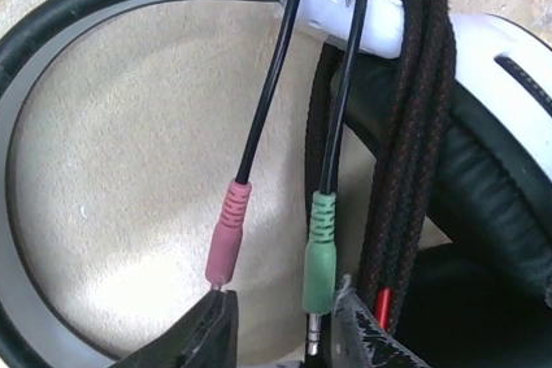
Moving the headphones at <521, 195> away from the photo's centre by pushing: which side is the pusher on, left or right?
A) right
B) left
B) left
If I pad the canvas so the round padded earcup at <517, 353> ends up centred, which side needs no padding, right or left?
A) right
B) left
B) left
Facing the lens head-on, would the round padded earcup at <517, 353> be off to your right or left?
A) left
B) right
A) left
